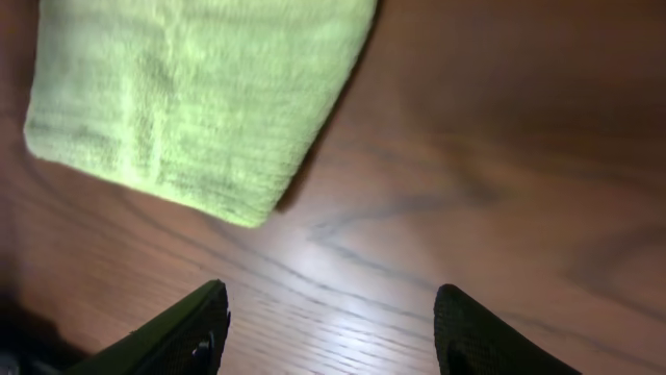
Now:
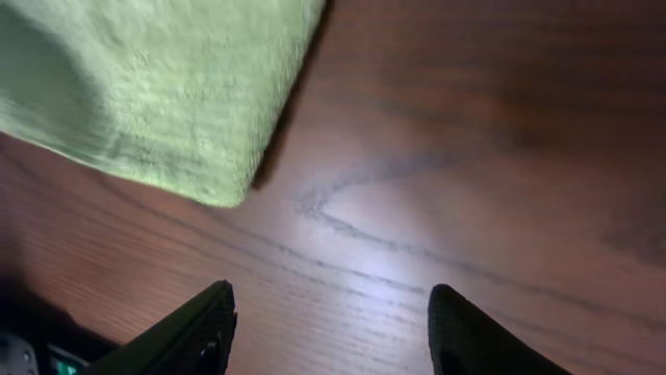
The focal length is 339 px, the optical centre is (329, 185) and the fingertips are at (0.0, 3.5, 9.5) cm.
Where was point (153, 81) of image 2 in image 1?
[195, 115]
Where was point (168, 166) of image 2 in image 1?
[201, 189]
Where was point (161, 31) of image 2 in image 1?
[209, 75]
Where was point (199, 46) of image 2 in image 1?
[242, 89]
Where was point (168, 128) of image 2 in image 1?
[204, 156]
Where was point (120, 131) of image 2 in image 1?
[160, 158]
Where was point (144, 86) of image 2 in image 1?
[185, 119]
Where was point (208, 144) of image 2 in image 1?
[242, 171]
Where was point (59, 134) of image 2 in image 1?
[105, 161]
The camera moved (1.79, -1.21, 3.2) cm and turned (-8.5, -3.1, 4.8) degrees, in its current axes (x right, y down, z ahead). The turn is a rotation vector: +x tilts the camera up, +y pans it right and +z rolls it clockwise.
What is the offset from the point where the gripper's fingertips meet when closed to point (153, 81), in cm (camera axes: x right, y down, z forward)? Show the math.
In image 1: (195, 115)
Lens distortion: small
With the camera's turn undone = (195, 115) rotated by (8.5, 3.1, -4.8) degrees = (203, 74)
Disparity in x = 203 − 153 = 50 px
Pixels from centre = 203 − 329 = -126 px
Depth = (focal length × move right − pixels from centre × move ahead) / disparity = (339 × 1.79 − (-126) × 3.2) / 50 = (606.81 − (-403.2)) / 50 = 1010.01 / 50 = 20.2 cm
Right of the camera ≈ -10.6 cm
Down from the camera ≈ -6.3 cm
Offset = (right, down, depth) − fingertips = (-10.6, -6.3, 20.2) − (0.0, 3.5, 9.5) = (-10.6, -9.8, 10.7) cm
Between the fingers? no
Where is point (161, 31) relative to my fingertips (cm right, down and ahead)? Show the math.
In image 1: (209, 75)
Lens distortion: small
With the camera's turn undone = (209, 75) rotated by (8.5, 3.1, -4.8) degrees = (212, 29)
Disparity in x = 212 − 161 = 51 px
Pixels from centre = 212 − 329 = -117 px
Depth = (focal length × move right − pixels from centre × move ahead) / disparity = (339 × 1.79 − (-117) × 3.2) / 51 = (606.81 − (-374.4)) / 51 = 981.21 / 51 = 19.2 cm
Right of the camera = (x − centre x) × depth / focal length = (161 − 329) × 19.2 / 339 = -9.5 cm
Down from the camera = (y − centre y) × depth / focal length = (31 − 185) × 19.2 / 339 = -8.7 cm
Offset = (right, down, depth) − fingertips = (-9.5, -8.7, 19.2) − (0.0, 3.5, 9.5) = (-9.5, -12.2, 9.7) cm
Between the fingers? no
